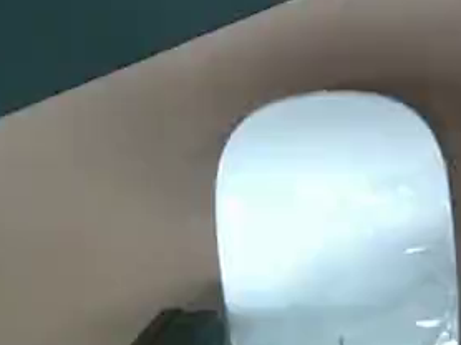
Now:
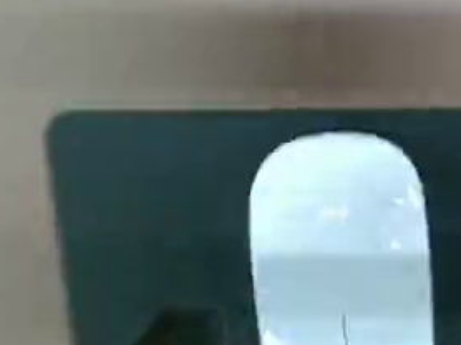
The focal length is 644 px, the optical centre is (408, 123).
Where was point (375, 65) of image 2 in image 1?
out of view
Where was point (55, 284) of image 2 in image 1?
out of view
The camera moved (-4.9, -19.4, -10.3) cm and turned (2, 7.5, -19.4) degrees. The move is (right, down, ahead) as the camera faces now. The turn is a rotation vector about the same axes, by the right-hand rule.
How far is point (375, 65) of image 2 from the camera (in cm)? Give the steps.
Same point in image 1: out of view, so can't triangulate
Depth by eye: about 22.1 cm
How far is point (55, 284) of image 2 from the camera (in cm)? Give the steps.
Same point in image 1: out of view, so can't triangulate
Depth by eye: about 23.9 cm
